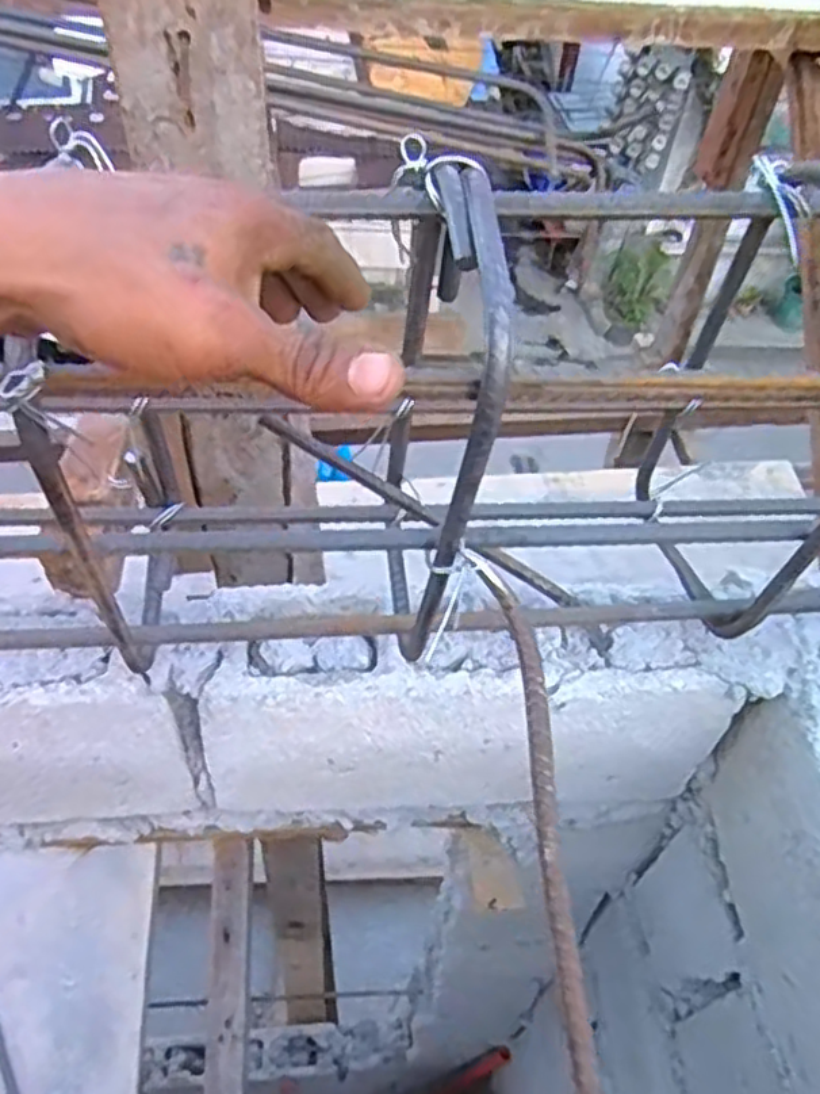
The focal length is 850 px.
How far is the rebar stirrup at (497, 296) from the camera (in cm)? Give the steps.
Opposite edges: (453, 165), (418, 657)
True size: about 25.4 cm
Size in pixels = sqrt((453 - 418)^2 + (657 - 165)^2) = 493 px
Depth = focal length * true size / size in pixels = 850 * 25.4 / 493 = 43.8 cm
